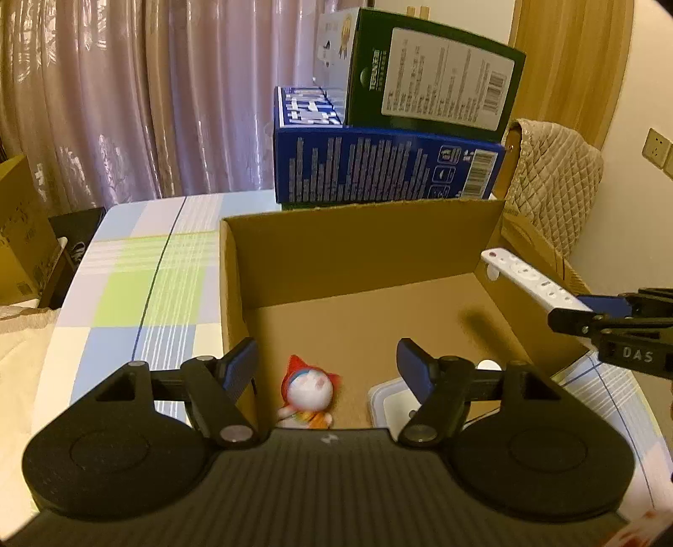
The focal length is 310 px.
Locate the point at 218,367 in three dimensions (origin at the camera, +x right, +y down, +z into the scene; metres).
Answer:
(-0.038, 0.035, 0.101)

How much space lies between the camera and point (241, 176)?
53.40 inches

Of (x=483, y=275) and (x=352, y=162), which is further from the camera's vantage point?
(x=483, y=275)

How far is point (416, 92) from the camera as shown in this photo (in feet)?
0.903

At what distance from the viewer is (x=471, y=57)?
0.811 ft

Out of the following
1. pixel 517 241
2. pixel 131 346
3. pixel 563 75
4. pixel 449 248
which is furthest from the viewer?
pixel 563 75

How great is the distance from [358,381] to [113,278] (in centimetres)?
35.1

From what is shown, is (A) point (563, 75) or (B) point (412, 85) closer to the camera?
(B) point (412, 85)

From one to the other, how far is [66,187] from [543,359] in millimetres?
1824

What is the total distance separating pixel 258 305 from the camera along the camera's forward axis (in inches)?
13.90

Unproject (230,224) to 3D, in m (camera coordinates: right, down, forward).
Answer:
(-0.087, -0.038, 0.267)

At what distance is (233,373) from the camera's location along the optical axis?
0.106 meters

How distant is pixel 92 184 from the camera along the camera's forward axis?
1.165 meters

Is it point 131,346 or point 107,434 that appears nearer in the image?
point 107,434

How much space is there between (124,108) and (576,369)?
1.591m

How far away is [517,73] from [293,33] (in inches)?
40.71

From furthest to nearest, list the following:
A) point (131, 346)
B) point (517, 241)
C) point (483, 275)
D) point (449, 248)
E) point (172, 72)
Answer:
point (172, 72), point (483, 275), point (449, 248), point (517, 241), point (131, 346)

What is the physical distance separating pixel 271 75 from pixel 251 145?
0.325m

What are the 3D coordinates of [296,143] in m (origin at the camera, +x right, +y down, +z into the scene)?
(-0.033, -0.123, 0.296)

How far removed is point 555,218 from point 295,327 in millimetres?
735

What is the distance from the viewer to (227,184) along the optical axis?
1371 millimetres

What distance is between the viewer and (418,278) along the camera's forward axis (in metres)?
0.400

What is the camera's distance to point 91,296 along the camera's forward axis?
336mm
